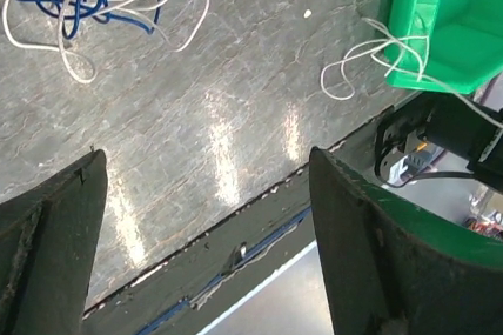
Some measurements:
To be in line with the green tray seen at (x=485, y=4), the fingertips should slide 285 millimeters right.
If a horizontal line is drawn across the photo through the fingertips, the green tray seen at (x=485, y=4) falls above it.
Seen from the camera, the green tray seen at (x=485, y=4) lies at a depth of 470 millimeters.
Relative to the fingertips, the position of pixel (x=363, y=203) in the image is lower.
